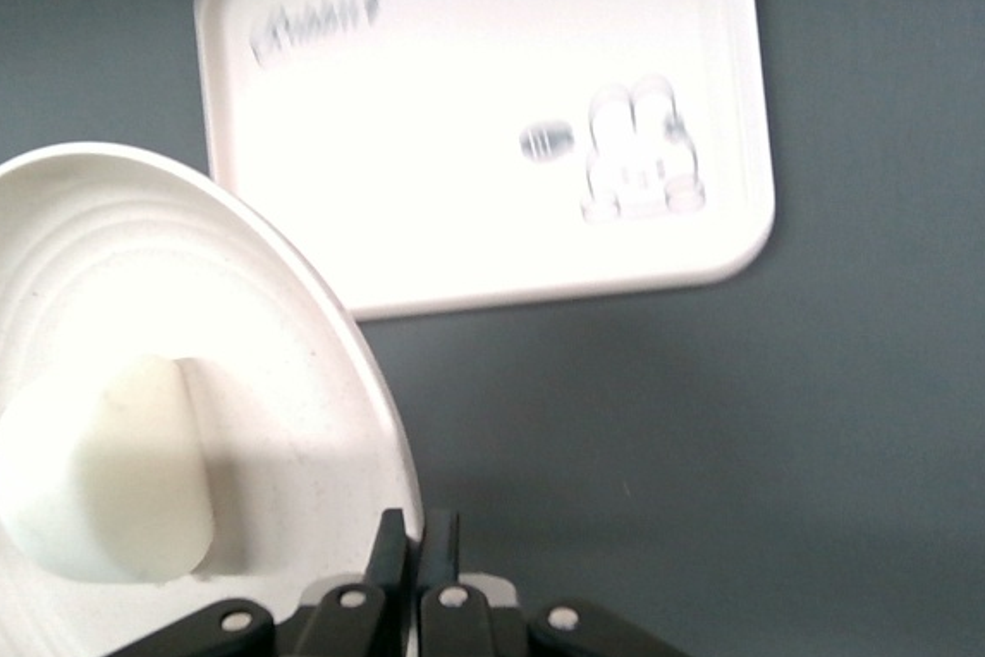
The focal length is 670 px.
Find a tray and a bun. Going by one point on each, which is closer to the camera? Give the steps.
Tray: at (480, 97), depth: about 35.3 cm
Bun: at (98, 475), depth: about 19.5 cm
Comparison: 19.5 < 35.3
Closer to the camera: bun
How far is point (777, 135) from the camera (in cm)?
31.1
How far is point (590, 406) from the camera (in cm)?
34.4
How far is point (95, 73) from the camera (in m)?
0.439
